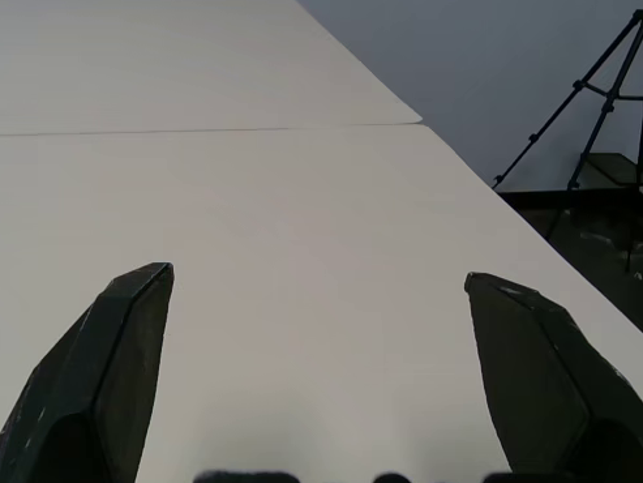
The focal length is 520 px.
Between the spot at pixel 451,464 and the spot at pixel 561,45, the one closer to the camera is the spot at pixel 451,464.
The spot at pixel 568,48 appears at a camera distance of 1.374 meters.
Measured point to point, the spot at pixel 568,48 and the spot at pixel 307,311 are 1.401 meters apart.
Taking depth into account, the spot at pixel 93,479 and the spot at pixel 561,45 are 1.536 meters apart.
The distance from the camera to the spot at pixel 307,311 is 0.247 meters.
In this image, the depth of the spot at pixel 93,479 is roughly 0.079 meters.
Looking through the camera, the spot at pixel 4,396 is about 0.187 meters away.
